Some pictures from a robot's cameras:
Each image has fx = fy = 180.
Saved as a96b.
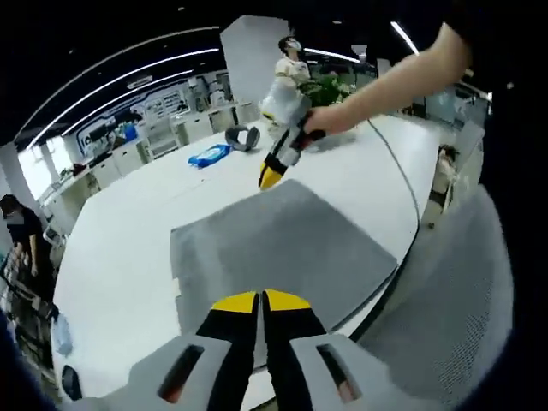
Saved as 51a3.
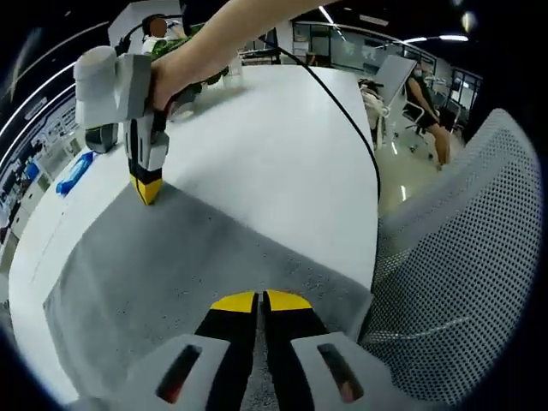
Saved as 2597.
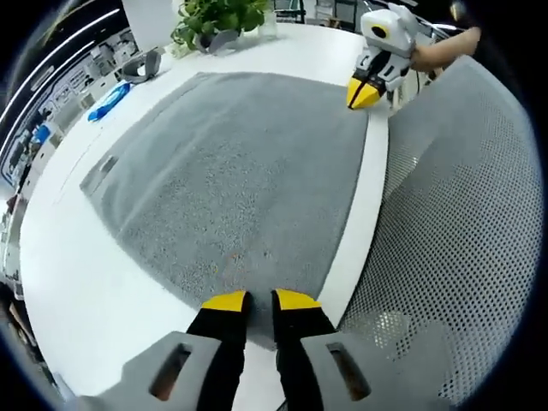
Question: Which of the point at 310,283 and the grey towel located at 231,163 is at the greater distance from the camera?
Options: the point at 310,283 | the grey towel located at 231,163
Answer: the grey towel located at 231,163

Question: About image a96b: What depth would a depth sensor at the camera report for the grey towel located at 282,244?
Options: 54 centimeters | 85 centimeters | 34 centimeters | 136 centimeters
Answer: 34 centimeters

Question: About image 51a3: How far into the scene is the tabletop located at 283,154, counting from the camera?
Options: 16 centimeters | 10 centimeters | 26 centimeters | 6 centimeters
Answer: 26 centimeters

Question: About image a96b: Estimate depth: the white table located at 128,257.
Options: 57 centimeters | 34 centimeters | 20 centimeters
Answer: 34 centimeters

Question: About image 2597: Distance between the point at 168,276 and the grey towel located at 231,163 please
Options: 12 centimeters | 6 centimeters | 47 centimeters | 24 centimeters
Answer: 12 centimeters

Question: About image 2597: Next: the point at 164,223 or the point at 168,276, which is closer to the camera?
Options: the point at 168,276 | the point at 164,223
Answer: the point at 168,276

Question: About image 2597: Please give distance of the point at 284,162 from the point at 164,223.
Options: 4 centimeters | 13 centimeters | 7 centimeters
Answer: 13 centimeters

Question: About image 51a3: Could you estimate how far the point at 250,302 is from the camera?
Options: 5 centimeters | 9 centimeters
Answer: 9 centimeters

